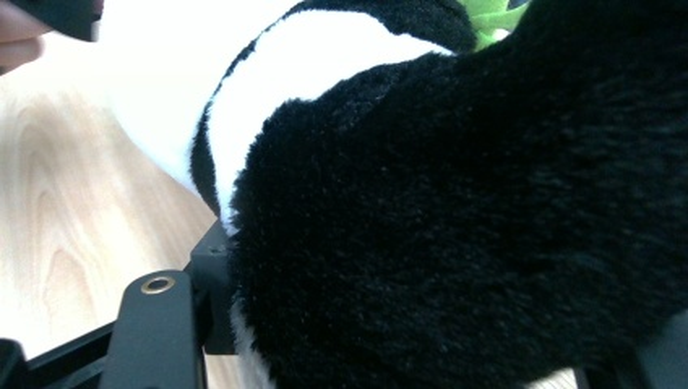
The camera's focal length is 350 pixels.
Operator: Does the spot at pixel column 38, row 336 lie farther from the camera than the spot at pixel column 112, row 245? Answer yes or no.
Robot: no
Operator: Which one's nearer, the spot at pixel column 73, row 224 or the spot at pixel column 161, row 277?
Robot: That's the spot at pixel column 161, row 277.
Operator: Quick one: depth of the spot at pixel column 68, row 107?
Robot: The depth is 0.311 m.
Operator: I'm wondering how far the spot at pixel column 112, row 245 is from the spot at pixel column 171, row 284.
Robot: 0.167 m
